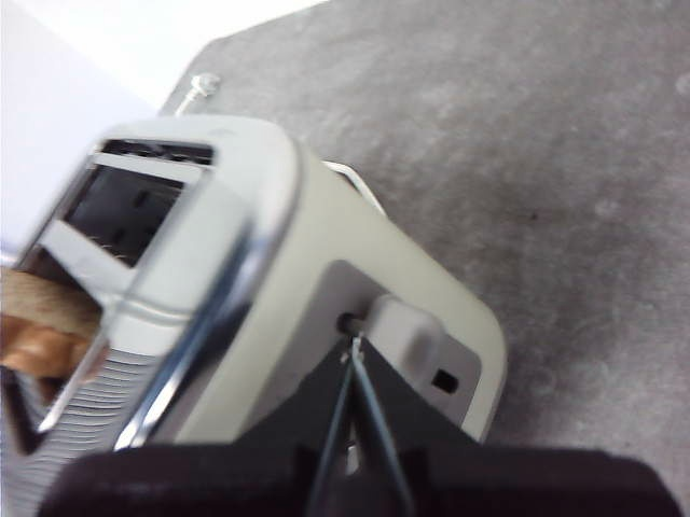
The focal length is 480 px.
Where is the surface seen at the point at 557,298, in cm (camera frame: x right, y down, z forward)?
(11.0, 2.3, 26.4)

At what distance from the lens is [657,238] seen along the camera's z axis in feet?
0.81

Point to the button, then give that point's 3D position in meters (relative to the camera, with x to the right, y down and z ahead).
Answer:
(401, 329), at (0.015, 0.022, 0.148)

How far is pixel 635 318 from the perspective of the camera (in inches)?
9.27

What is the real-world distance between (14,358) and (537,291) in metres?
0.25

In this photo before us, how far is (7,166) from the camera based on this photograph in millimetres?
959

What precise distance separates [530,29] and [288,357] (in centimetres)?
34.8

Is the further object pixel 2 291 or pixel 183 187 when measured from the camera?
pixel 2 291

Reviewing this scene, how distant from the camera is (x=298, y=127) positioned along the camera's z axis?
554 mm

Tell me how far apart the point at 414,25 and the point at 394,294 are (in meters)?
0.41

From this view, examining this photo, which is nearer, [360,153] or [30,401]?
[30,401]

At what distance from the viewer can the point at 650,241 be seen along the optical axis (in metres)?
0.25

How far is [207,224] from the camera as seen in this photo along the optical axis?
15.2cm

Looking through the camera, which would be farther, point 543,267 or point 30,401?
point 543,267

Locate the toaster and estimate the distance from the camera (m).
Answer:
[281, 292], 0.141 m

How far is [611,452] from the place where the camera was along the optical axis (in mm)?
215

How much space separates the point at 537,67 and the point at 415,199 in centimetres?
12.9

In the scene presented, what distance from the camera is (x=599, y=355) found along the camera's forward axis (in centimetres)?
23.7

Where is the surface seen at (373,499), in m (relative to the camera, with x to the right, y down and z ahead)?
(0.004, 0.049, 0.099)
